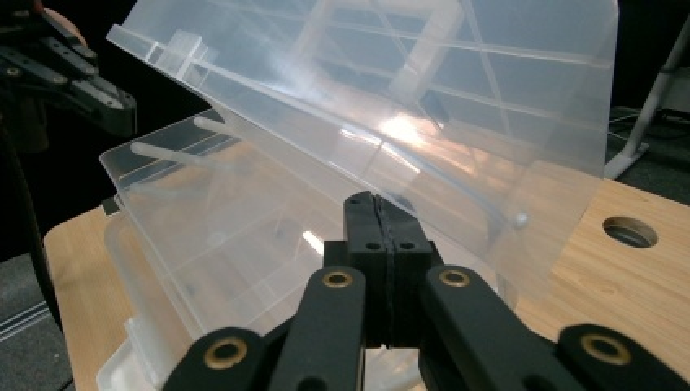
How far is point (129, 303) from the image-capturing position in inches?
15.03

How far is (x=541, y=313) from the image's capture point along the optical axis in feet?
1.055

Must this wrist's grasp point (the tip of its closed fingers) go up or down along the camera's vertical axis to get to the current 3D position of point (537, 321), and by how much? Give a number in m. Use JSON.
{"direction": "down", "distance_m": 0.107}

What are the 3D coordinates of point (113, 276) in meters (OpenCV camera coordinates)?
(-0.274, 0.096, 0.417)

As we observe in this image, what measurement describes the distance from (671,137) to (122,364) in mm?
2174

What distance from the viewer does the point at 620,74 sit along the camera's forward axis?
172.3 centimetres

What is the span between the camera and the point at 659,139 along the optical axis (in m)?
1.611

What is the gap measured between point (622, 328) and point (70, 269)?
593 mm

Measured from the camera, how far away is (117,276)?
41.6cm

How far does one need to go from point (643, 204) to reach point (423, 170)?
465 mm

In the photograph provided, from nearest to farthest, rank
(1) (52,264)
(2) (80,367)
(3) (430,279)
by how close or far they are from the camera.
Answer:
(3) (430,279) < (2) (80,367) < (1) (52,264)

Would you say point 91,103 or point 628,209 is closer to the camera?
point 91,103

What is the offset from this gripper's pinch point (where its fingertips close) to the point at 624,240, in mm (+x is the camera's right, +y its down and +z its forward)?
(297, 43, 272)

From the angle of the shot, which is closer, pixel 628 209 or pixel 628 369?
pixel 628 369

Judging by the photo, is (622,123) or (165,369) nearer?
(165,369)

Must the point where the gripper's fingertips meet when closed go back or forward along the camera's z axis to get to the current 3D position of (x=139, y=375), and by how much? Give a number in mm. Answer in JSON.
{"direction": "forward", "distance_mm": 130}

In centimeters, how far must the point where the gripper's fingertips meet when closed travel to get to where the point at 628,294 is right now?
34.6

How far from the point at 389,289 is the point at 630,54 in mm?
2186

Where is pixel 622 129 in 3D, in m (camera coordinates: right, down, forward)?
(1.331, -0.315, 1.679)

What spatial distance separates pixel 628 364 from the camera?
5.0cm

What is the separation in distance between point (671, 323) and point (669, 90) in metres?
1.448

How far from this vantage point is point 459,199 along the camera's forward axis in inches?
3.53

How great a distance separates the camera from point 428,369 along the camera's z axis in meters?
0.070

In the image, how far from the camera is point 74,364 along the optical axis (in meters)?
0.332

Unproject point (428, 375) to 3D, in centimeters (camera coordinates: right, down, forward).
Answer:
(1.7, 3.6, 7.0)

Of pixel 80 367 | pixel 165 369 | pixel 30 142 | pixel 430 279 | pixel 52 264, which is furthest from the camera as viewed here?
pixel 52 264

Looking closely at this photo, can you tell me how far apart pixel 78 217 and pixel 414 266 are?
1.946ft
